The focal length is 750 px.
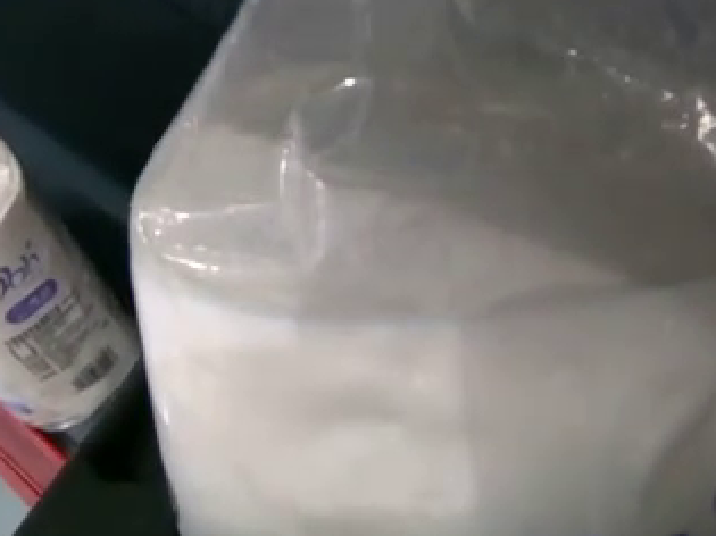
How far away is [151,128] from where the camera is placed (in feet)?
1.803

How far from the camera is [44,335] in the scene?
1.092 ft

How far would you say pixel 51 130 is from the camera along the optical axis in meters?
0.560

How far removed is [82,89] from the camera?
581 millimetres

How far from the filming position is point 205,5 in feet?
1.870

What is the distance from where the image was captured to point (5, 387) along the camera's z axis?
0.346 meters
